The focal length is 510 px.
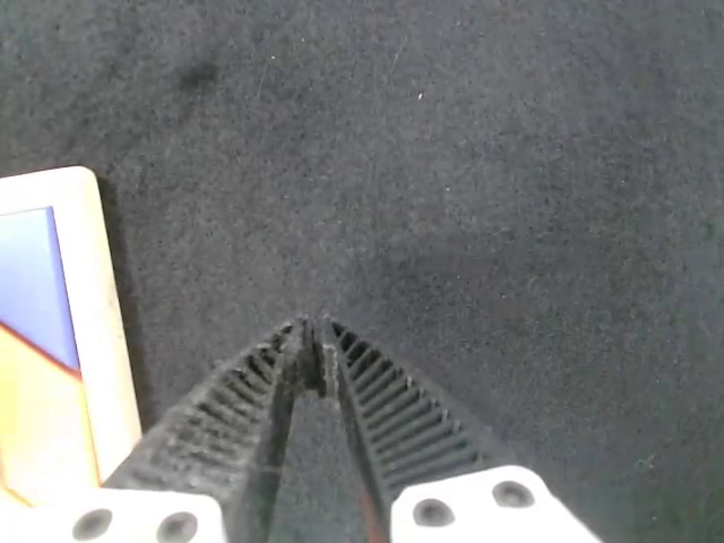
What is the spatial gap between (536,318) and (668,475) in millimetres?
60

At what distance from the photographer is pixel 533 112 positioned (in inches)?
6.20

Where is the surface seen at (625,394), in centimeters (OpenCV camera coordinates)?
(8.0, 3.9, 15.2)

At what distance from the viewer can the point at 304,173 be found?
15.7cm

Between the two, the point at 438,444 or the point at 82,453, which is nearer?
the point at 438,444

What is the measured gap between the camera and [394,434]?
0.09m

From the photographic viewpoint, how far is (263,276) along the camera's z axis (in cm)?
15.5

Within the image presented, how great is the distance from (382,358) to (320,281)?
49mm

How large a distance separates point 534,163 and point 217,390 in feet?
0.37

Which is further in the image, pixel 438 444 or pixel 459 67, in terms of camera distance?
pixel 459 67

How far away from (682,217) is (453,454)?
0.12 meters

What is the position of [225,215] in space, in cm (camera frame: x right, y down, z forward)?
(-3.9, -1.5, 15.6)

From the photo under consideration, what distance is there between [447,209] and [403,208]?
0.01 metres

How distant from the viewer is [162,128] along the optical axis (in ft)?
0.52

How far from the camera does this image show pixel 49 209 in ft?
0.49

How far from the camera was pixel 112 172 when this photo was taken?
156 mm

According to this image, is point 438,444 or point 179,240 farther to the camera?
point 179,240

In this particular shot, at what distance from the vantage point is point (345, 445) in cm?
15.2

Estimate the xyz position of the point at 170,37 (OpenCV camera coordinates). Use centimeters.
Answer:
(-5.7, -6.9, 15.9)

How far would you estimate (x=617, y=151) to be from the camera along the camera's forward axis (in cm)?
15.7

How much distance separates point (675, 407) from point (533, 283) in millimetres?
55
